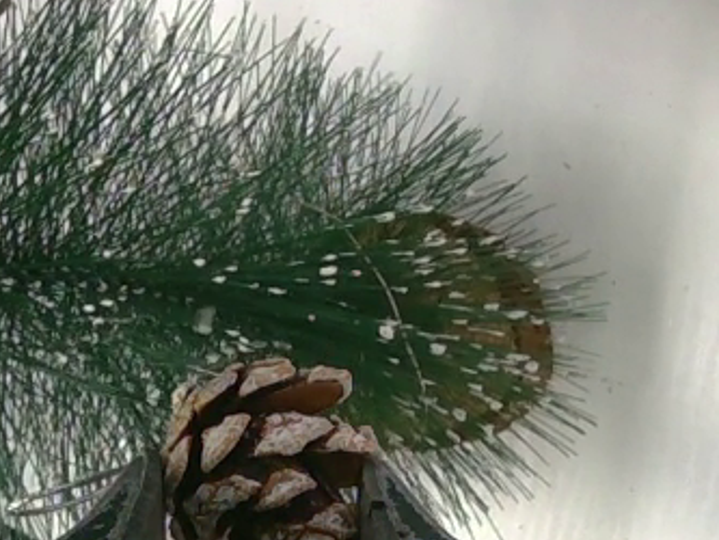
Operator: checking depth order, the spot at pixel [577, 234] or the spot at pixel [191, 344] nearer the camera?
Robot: The spot at pixel [191, 344].
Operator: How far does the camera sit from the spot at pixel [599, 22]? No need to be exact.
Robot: Around 0.27 metres.
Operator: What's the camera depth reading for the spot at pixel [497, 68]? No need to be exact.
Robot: Around 0.29 metres.
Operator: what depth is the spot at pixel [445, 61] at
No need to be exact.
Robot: Around 0.30 metres.
